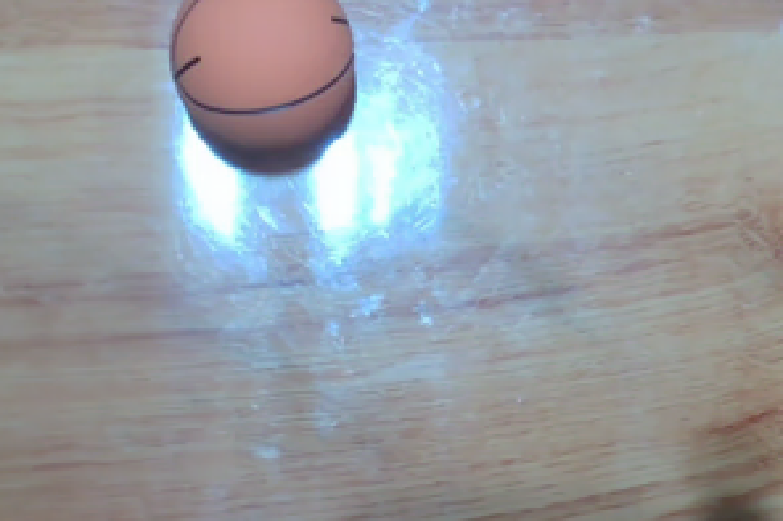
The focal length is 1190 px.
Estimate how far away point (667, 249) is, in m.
0.424
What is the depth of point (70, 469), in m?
0.428
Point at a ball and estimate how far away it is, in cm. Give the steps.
Position in the image: (263, 38)
Opposite edges: (170, 55), (353, 55)
Size in the image = 353 - 170 = 183 px
Real size ~ 5.7 cm
Distance = focal length * real size / size in the image = 1190 * 5.7 / 183 = 37.1 cm
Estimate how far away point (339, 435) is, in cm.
42.7
